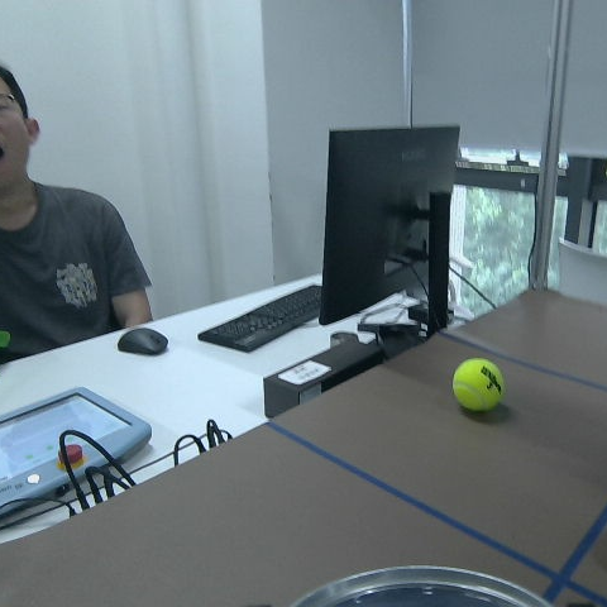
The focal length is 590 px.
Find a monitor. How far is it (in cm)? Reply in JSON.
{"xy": [390, 176], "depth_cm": 105.6}
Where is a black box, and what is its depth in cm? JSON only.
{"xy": [299, 382], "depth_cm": 93.6}
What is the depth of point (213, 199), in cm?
241.2
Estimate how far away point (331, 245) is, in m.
0.949
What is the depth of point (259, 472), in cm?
65.2
